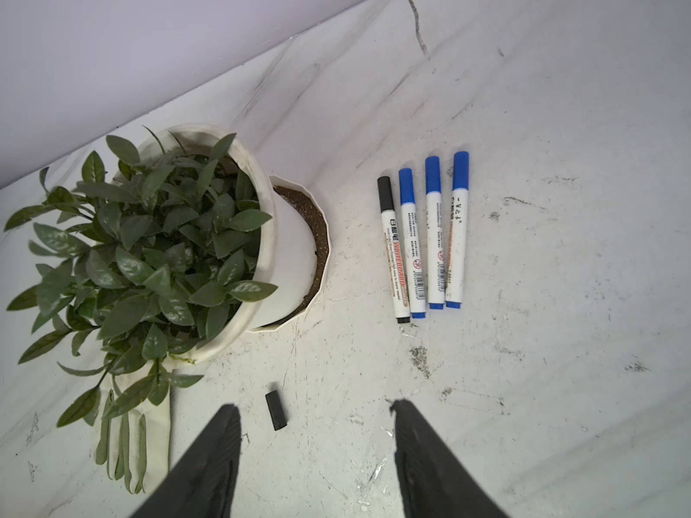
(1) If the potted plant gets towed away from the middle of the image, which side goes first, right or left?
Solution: left
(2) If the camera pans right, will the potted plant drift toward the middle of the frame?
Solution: no
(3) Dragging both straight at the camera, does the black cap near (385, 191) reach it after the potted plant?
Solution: yes
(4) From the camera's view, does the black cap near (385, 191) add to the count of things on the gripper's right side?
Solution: yes
